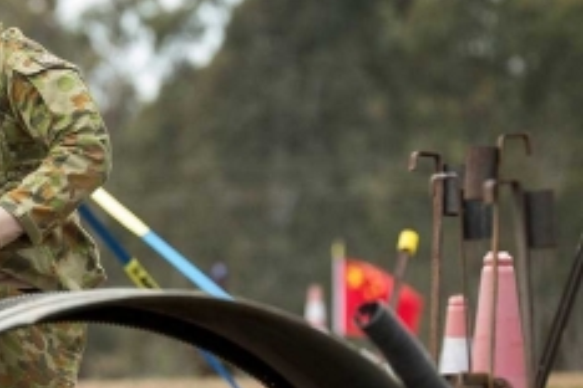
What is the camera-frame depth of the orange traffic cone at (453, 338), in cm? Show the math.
Opposite edges: (454, 294), (453, 373)
True span across the view ≈ 27.7 cm
Apparent span = √((454 − 453)² + (373 − 294)²) = 79 px
Focal length ≈ 5430 px
Depth = focal length × true span ÷ apparent span = 5430 × 27.7 ÷ 79 = 1903.9 cm
